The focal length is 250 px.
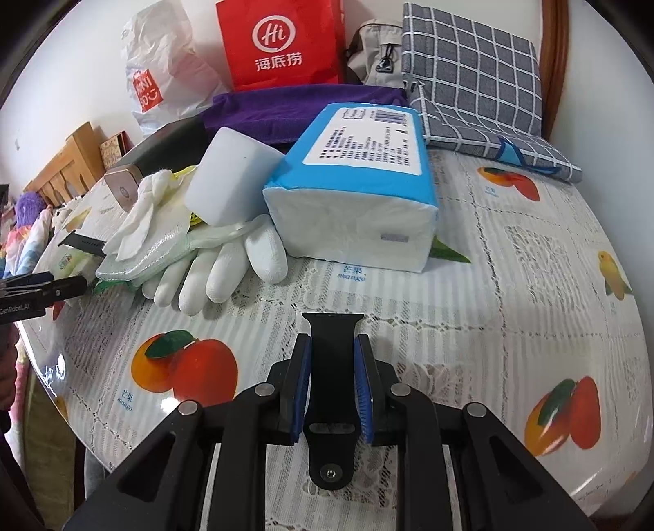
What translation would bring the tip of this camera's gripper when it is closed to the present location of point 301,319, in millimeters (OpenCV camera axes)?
(-18, -13, 10)

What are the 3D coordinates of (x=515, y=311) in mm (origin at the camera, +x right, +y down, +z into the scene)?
(118, 21, 130)

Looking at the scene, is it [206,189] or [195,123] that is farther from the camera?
[195,123]

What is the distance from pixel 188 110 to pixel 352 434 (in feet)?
1.950

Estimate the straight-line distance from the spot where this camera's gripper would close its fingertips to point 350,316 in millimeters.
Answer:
18

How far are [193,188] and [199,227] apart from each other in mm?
30

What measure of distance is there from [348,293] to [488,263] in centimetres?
10.3

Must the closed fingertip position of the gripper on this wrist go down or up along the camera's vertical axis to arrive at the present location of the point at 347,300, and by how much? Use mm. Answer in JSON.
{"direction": "up", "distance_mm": 23}

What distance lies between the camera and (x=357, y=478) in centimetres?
9.0

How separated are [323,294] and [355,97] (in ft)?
1.218

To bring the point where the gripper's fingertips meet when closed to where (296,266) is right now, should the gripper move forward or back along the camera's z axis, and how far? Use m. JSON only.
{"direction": "forward", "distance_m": 0.030}

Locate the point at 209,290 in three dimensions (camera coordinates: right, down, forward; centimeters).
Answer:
(-6.9, 0.7, 12.9)

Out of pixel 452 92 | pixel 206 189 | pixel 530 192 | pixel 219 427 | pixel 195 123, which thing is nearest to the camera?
pixel 219 427

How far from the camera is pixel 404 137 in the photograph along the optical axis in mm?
144

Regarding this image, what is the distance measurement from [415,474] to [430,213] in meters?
0.105

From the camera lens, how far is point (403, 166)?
0.399ft

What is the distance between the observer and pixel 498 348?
0.389ft

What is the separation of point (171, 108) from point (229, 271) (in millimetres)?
497

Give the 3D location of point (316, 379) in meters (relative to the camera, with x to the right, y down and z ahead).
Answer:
(-0.007, 0.047, 0.109)

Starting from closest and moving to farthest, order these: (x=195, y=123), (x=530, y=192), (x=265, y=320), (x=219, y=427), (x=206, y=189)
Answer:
(x=219, y=427) < (x=206, y=189) < (x=265, y=320) < (x=530, y=192) < (x=195, y=123)

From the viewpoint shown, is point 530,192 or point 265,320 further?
point 530,192

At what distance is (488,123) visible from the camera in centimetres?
28.6

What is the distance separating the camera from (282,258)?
14.4 cm

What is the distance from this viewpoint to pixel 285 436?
6.1 centimetres

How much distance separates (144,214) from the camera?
5.68 inches

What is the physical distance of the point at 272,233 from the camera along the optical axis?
0.467 feet

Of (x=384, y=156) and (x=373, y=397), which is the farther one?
(x=384, y=156)
